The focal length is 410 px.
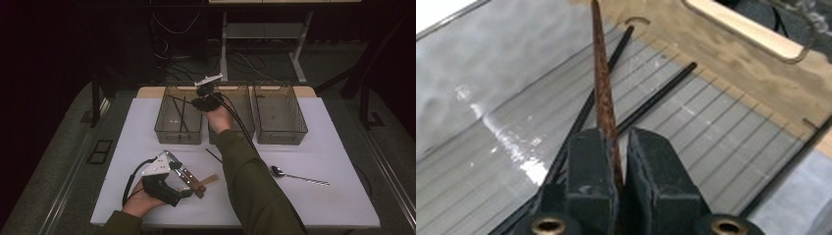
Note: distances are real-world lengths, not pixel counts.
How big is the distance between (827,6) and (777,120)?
7.1 cm

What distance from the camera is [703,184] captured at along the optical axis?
0.742 ft

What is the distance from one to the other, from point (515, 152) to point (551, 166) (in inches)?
0.92

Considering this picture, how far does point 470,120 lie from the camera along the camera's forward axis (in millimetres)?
236

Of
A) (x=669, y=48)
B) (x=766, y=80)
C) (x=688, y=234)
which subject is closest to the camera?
(x=688, y=234)

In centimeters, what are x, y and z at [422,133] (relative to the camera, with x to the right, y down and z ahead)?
(-11.0, 0.9, 21.5)

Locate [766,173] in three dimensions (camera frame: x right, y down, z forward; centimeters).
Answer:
(7.6, 3.1, 23.3)

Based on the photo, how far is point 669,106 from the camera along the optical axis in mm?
257

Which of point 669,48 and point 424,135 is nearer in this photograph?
point 424,135

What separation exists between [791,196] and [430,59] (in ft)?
0.64

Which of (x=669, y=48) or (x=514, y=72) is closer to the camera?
(x=514, y=72)

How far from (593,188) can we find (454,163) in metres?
0.17

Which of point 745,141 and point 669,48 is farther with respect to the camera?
point 669,48

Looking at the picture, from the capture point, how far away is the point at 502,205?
21.0 cm

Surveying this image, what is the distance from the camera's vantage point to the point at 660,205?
0.07 m

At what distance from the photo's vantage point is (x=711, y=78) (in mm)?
273

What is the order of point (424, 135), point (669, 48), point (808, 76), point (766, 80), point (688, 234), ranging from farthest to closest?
point (669, 48), point (766, 80), point (808, 76), point (424, 135), point (688, 234)

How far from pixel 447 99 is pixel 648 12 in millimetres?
152

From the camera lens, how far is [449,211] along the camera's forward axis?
0.677ft

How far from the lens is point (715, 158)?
0.776 ft

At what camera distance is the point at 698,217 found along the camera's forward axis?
7.3 cm

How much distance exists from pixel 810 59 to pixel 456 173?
201 millimetres

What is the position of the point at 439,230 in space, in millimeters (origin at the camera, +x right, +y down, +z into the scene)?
(-94, 58, 200)
